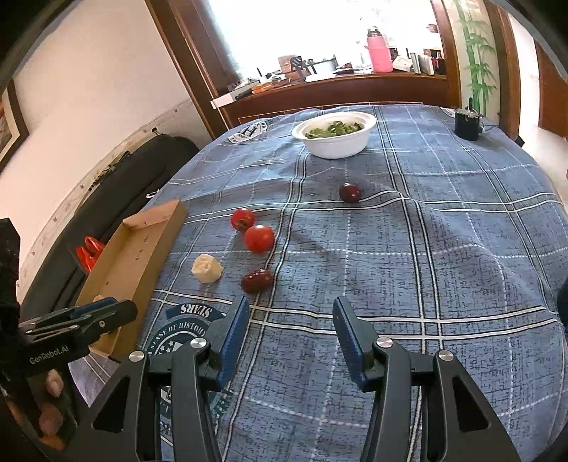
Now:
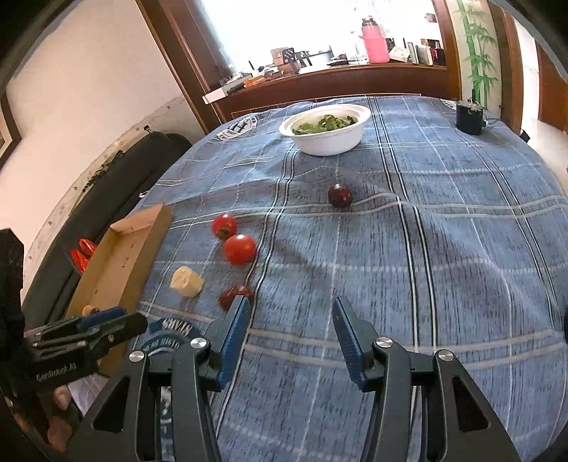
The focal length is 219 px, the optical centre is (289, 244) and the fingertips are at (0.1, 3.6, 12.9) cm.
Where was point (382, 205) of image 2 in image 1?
[387, 201]
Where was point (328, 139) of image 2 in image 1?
[337, 143]
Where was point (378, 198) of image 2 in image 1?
[384, 194]
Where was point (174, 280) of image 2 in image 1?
[195, 266]
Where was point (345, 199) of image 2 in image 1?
[354, 196]
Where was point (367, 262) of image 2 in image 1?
[376, 248]
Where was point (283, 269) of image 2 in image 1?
[299, 256]
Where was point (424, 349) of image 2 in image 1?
[429, 322]
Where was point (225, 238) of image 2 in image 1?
[244, 230]
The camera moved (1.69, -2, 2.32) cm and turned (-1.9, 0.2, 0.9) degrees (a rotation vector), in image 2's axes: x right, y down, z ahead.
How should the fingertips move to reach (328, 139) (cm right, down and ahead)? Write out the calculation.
Match in image 1: (337, 143)
Lens distortion: small
Without the rotation = (337, 143) rotated by (1.9, -0.2, -0.9) degrees = (335, 133)
Shift in x = 335 − 328 = 7 px, too small to triangulate
Depth by eye ≈ 27.9 cm
Right of the camera ≈ 5.4 cm
Down from the camera ≈ -14.8 cm
Offset = (right, down, depth) − fingertips = (5.4, -14.8, 27.9) − (0.1, 3.6, 12.9) = (5.3, -18.4, 15.0) cm
Would closing now pinch that exact spot? no
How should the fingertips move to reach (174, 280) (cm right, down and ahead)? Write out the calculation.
Match in image 1: (195, 266)
Lens distortion: too large to triangulate
Depth by eye ≈ 21.7 cm
Right of the camera ≈ -12.8 cm
Down from the camera ≈ 4.0 cm
Offset = (right, down, depth) − fingertips = (-12.8, 4.0, 21.7) − (0.1, 3.6, 12.9) = (-12.9, 0.4, 8.8) cm
Would closing now pinch that exact spot? no
